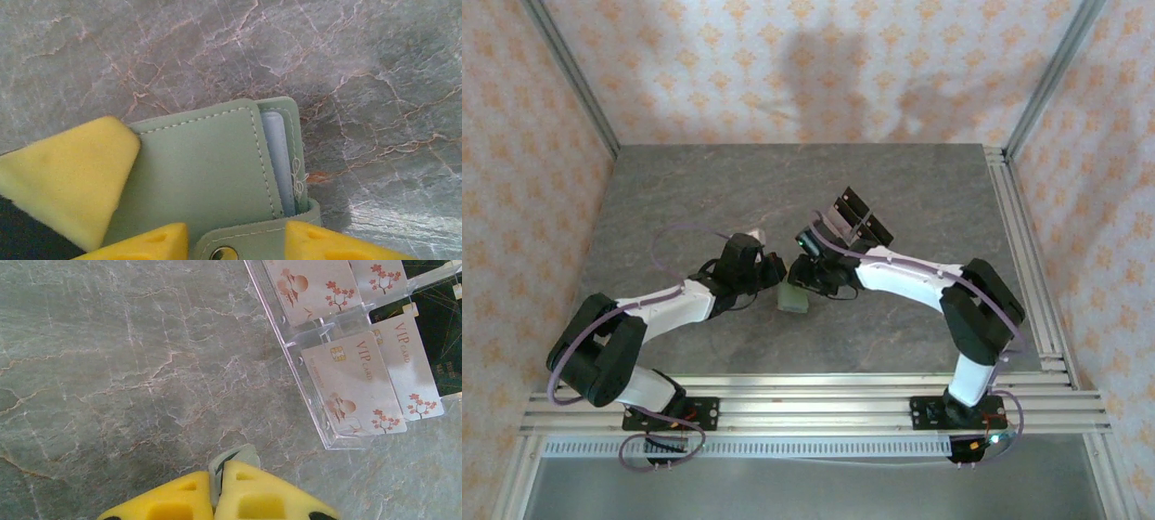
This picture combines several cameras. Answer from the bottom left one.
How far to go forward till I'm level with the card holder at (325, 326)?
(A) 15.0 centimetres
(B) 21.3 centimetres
A
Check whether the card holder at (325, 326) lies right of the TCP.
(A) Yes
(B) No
A
